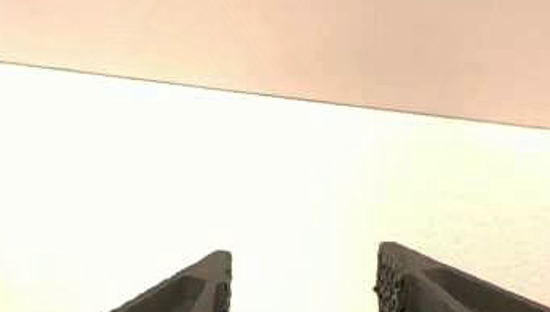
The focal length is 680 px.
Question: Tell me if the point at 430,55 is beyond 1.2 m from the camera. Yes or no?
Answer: no

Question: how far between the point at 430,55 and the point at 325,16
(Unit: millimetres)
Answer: 85 mm

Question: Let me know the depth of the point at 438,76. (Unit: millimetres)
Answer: 524 mm

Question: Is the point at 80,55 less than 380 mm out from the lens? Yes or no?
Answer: no

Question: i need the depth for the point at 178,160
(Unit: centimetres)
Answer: 52.4 cm

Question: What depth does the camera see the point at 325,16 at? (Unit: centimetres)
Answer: 49.8 cm

